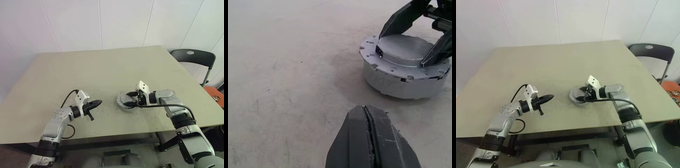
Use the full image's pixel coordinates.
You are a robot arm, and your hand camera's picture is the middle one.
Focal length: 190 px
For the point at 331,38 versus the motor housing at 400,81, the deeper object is the point at 331,38.
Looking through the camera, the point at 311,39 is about 0.294 m away.
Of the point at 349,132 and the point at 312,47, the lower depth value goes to the point at 349,132.
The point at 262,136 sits 0.158 m from the camera.
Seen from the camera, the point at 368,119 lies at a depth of 0.078 m.
